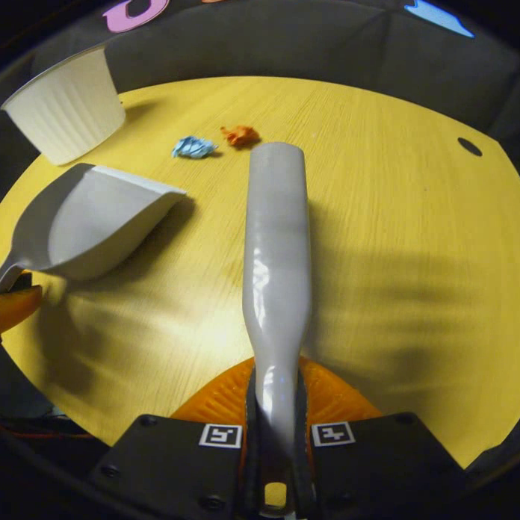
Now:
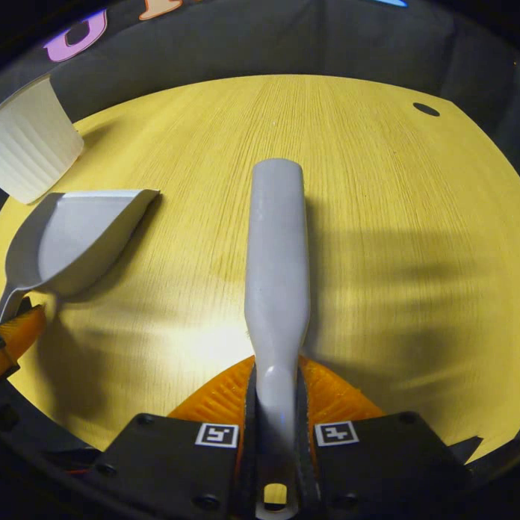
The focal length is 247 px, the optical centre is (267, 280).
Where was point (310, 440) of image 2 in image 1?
on the gripper
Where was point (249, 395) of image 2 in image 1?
on the gripper
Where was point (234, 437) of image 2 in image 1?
on the gripper
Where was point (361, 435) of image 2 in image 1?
on the gripper
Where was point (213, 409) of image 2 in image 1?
on the gripper
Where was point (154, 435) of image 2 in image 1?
on the gripper
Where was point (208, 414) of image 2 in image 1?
on the gripper
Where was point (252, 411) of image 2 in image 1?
on the gripper
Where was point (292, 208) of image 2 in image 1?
moved
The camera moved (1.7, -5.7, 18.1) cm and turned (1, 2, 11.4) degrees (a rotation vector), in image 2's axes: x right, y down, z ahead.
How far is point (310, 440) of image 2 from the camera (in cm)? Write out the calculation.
Match in image 1: it moves with the camera, so can't triangulate
Estimated depth ≈ 6.4 cm
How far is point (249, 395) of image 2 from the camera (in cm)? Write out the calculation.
Match in image 1: it moves with the camera, so can't triangulate
Estimated depth ≈ 9.7 cm
